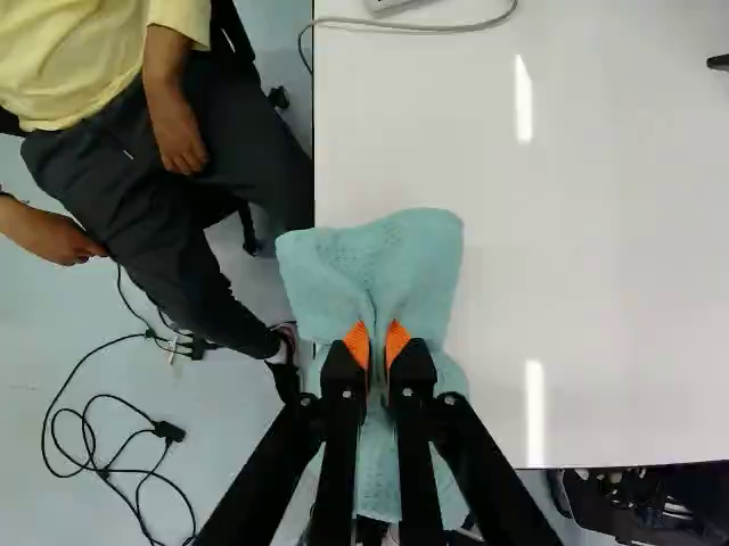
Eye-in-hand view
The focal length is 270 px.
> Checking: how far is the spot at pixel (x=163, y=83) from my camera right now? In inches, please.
15.6 inches
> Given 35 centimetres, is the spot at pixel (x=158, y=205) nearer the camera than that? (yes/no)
no
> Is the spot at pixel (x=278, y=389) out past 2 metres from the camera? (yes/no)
no
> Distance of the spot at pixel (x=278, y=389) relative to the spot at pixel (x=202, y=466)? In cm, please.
49.0 centimetres
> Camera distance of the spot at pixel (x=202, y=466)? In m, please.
1.090 metres
